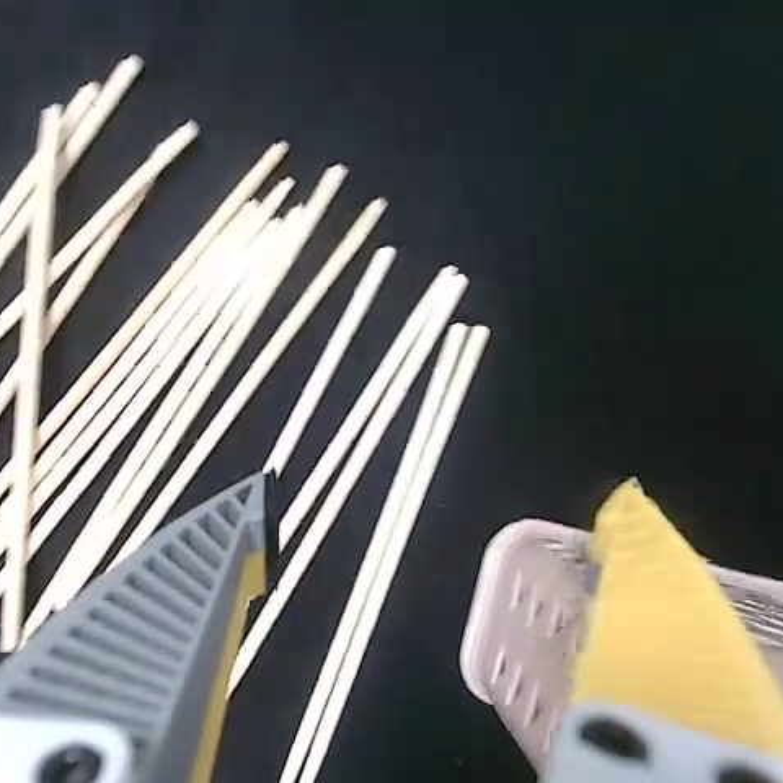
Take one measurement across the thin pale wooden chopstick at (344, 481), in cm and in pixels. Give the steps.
Physical size ~ 17.1 cm
Endpoints: (244, 675), (452, 274)
Size in the image = sqrt((452 - 244)**2 + (675 - 274)**2) = 452 px
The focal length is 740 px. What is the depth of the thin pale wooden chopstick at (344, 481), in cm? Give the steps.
Distance from the camera = focal length * physical size / size in the image = 740 * 17.1 / 452 = 28.0 cm
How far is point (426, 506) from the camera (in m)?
0.284
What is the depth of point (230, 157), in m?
0.275
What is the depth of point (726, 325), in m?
0.293
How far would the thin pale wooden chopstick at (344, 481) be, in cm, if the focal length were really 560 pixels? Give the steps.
Distance from the camera = focal length * physical size / size in the image = 560 * 17.1 / 452 = 21.2 cm
